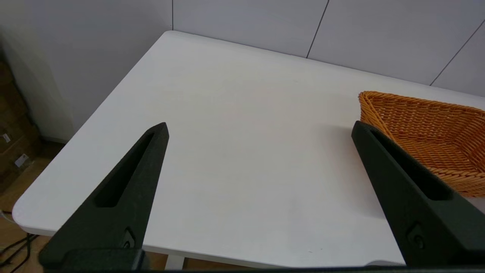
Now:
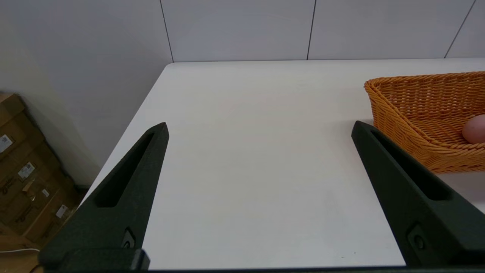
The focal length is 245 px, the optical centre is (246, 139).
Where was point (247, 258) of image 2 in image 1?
[221, 238]
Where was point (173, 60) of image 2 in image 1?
[173, 27]
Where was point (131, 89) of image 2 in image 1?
[122, 48]
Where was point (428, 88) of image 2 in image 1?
[413, 111]
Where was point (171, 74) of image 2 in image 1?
[169, 41]
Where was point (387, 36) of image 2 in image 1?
[386, 53]
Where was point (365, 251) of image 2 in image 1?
[330, 248]
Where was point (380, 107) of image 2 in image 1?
[369, 119]
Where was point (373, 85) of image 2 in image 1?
[367, 97]
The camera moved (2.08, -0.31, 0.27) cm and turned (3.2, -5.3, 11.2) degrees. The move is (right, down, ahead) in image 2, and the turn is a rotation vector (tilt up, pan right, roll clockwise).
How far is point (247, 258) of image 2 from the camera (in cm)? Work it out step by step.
In image 1: (221, 238)
Lens distortion: small
Without the rotation = (221, 238) rotated by (-3.2, 5.3, -11.2) degrees = (265, 255)
Shift in x = 265 − 247 = 18 px
Pixels from centre = 265 − 246 = 19 px
Depth = (focal length × move right − pixels from centre × move ahead) ÷ shift = (245 × 2.08 − 19 × 0.27) ÷ 18 = (509.6 − 5.13) ÷ 18 = 504.47 ÷ 18 = 28.0 cm
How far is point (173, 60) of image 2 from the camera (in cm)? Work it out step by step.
In image 1: (173, 27)
Lens distortion: small
Without the rotation = (173, 27) rotated by (-3.2, 5.3, -11.2) degrees = (180, 59)
Shift in x = 180 − 173 = 7 px, too small to triangulate
Depth by eye ≈ 74.5 cm
